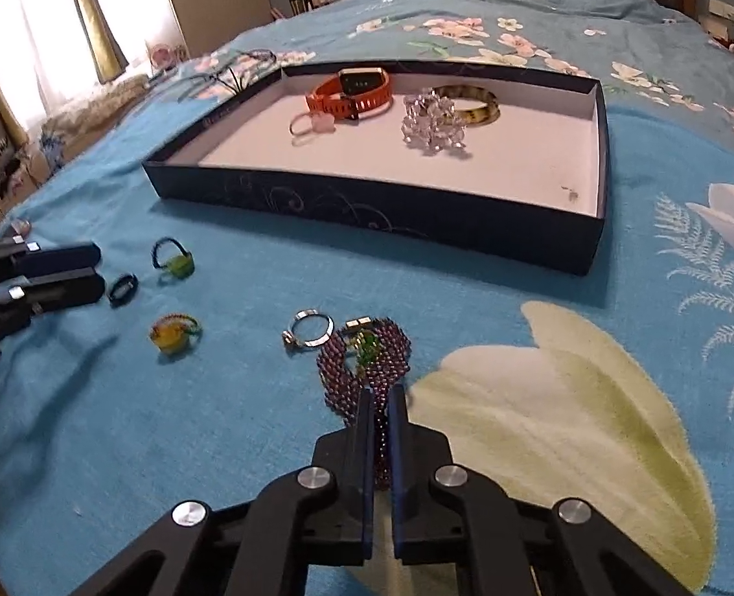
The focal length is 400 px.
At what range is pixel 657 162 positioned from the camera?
0.651ft

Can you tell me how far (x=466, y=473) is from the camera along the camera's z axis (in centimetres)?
7.7

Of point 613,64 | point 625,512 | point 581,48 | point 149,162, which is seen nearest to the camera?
point 625,512

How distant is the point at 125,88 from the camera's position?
1732 millimetres

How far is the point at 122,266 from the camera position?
223mm

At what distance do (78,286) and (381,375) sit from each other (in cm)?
15.6

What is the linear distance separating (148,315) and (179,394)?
60mm

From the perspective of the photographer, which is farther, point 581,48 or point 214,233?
point 581,48

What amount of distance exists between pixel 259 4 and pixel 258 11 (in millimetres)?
58

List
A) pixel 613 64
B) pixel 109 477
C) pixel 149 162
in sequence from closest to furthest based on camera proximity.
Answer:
pixel 109 477, pixel 149 162, pixel 613 64

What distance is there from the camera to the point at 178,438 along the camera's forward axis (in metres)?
0.14

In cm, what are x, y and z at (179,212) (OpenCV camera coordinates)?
(-13.0, -5.9, 24.9)

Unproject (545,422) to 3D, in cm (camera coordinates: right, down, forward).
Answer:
(5.9, 4.1, 11.8)

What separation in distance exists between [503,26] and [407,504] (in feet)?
3.01

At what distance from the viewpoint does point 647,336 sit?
0.13 m

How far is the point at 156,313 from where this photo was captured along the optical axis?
18.8 cm

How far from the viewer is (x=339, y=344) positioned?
150mm

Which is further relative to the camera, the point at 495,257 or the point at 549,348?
the point at 495,257

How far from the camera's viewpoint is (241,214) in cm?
23.0

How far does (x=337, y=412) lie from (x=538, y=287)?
9.6cm

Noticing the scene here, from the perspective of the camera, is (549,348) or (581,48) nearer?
(549,348)

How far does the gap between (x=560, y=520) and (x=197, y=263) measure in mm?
206

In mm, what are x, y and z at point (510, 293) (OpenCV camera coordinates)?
(59, -2, 157)
